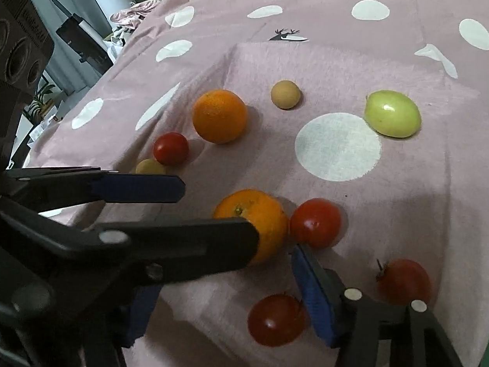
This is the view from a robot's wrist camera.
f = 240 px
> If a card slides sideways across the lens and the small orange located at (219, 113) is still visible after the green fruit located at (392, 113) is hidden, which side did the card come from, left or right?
Right
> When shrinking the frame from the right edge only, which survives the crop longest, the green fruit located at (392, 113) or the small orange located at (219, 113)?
The small orange
